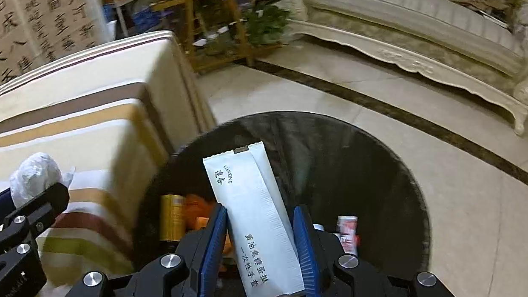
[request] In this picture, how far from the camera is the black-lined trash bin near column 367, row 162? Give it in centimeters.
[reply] 27.5
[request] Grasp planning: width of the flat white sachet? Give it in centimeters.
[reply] 2.7
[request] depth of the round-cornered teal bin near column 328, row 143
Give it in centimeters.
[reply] round-cornered teal bin not found
